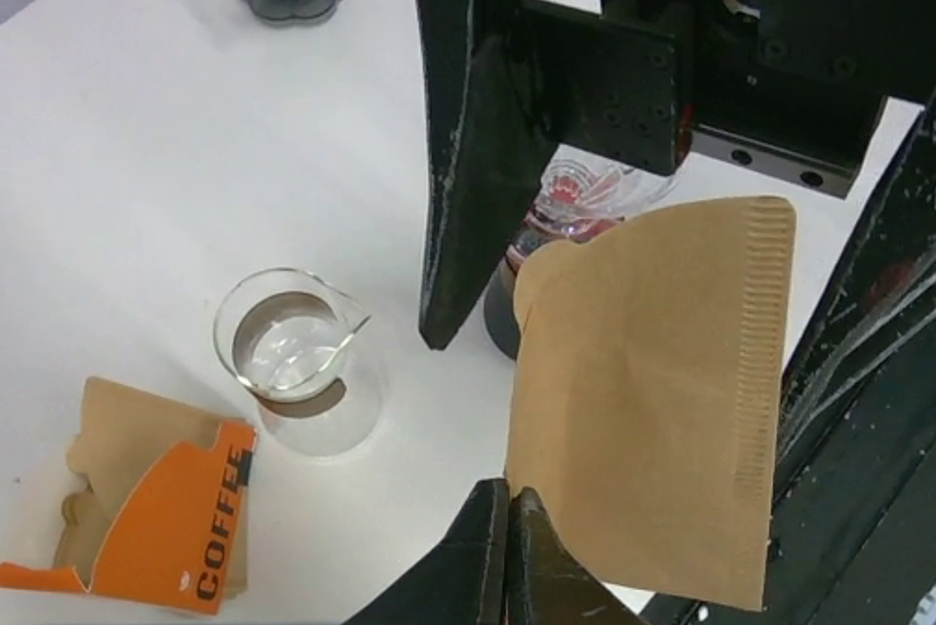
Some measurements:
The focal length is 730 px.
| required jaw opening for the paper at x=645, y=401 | 5.3 cm |
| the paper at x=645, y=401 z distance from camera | 15.0 cm |
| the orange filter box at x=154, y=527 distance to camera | 39.5 cm |
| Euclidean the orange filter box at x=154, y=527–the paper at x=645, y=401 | 33.6 cm |
